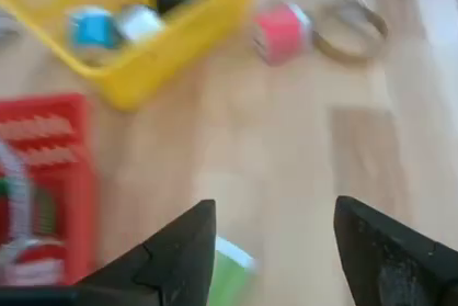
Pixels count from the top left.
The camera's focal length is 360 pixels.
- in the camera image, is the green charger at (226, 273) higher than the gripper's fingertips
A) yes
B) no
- B
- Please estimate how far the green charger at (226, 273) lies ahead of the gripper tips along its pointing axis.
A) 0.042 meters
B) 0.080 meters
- A
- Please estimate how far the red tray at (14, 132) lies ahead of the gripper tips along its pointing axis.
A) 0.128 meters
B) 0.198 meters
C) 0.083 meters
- C
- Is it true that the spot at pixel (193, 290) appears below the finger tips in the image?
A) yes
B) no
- A
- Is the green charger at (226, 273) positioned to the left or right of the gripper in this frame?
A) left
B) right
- A
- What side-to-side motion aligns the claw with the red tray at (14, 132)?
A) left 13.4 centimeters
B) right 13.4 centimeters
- A
